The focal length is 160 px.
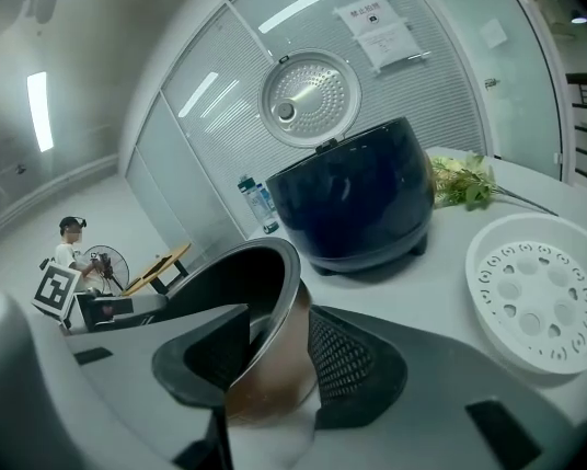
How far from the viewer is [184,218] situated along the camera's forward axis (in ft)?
6.320

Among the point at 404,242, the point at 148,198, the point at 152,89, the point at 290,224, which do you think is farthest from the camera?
the point at 148,198

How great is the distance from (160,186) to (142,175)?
479 millimetres

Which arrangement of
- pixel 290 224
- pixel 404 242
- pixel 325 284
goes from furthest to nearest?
pixel 325 284
pixel 290 224
pixel 404 242

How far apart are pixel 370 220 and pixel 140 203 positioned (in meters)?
3.467

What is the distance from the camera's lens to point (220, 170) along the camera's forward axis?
1.327 metres

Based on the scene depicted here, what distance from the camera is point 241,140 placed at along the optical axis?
1120 mm

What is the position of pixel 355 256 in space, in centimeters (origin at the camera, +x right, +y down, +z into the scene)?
(8.7, 3.1, 22.8)

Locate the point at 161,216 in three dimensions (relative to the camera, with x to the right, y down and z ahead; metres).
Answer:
(-2.079, -0.273, 2.123)

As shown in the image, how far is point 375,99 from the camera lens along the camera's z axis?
2.436 ft

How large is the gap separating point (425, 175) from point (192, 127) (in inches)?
67.35

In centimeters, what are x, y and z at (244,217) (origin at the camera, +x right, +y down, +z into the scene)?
(-47.4, -16.9, 155.2)

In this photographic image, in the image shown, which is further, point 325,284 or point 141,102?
point 141,102

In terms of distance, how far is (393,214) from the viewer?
191 millimetres

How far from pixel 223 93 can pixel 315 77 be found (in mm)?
1078

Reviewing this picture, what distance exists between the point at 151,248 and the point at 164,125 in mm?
2192

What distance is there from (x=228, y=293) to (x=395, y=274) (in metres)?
0.262

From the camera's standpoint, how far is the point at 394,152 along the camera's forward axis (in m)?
0.165

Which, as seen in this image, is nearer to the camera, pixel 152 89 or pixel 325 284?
pixel 325 284

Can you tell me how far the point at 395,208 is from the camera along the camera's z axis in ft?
0.617

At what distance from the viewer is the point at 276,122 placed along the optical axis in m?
0.390

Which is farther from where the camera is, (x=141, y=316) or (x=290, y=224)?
(x=290, y=224)

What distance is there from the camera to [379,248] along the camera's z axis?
0.211 m
